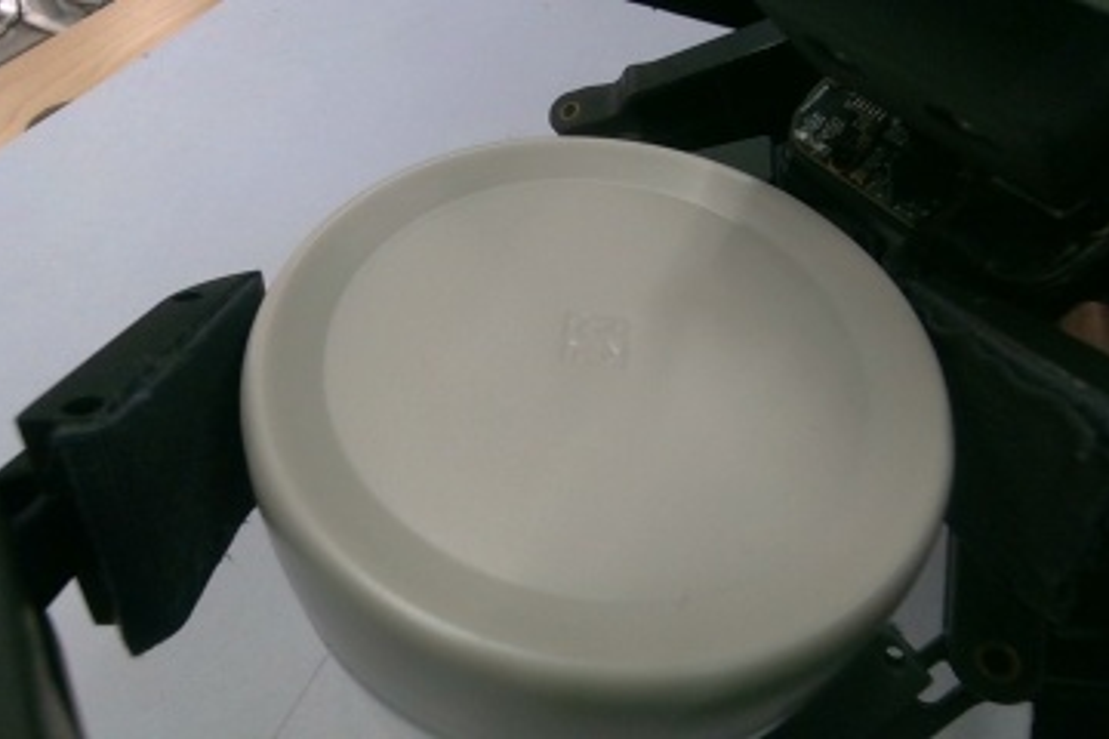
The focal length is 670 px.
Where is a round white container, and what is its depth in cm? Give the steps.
Position in the image: (602, 438)
Endpoints: (247, 438), (950, 438)
Apparent size = 950 - 247 = 703 px
Real size ≈ 7.2 cm
Distance = focal length × real size / apparent size = 670 × 7.2 / 703 = 6.9 cm
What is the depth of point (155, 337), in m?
0.08
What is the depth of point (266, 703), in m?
0.20
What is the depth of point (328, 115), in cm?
36.5
